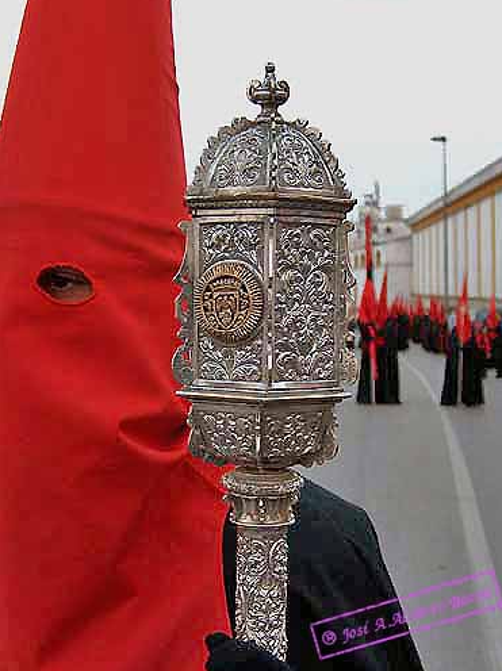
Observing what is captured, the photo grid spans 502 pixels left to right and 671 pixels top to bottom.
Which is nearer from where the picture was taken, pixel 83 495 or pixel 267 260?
pixel 267 260

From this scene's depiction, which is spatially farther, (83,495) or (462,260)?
(462,260)

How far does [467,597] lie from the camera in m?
5.51

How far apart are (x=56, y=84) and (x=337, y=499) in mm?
1022

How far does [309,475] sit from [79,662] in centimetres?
657

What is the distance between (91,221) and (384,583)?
97 centimetres

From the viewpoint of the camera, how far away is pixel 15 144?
149 cm

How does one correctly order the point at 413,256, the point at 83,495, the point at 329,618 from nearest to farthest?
the point at 83,495, the point at 329,618, the point at 413,256

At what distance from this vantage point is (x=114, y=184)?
148 cm

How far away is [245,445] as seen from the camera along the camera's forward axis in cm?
111

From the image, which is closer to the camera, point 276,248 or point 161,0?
point 276,248

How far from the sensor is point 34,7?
1574mm

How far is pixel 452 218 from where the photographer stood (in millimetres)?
37462

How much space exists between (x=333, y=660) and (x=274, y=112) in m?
1.05

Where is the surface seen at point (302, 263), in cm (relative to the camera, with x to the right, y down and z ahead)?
(6, -8, 110)

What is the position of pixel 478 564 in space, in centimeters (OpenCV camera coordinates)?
(131, 133, 573)

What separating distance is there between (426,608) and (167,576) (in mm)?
3977

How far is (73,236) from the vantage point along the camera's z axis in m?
1.45

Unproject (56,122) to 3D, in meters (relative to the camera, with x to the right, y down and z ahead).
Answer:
(-0.29, -0.32, 1.48)

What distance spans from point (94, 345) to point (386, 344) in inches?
545

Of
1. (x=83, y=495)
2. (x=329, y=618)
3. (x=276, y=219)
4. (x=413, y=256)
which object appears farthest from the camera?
(x=413, y=256)

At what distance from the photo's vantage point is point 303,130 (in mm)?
1136

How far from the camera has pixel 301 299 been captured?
1105 mm
